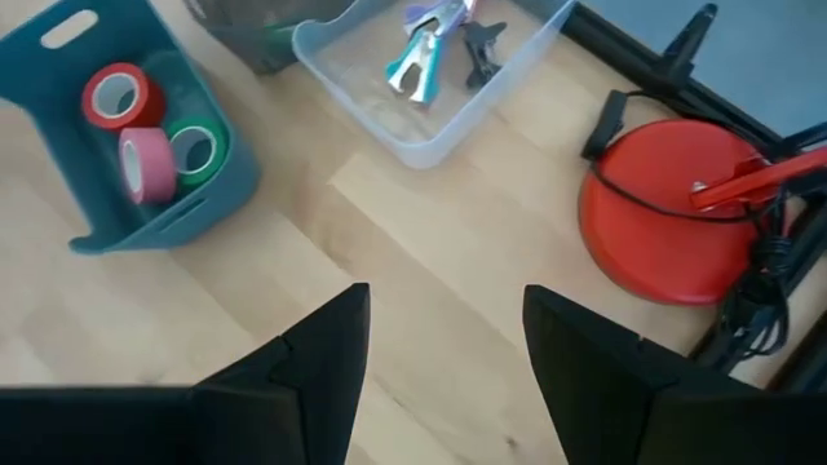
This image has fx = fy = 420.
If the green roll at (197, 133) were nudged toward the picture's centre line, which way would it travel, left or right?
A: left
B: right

B

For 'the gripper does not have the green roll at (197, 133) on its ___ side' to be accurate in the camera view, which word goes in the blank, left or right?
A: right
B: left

A

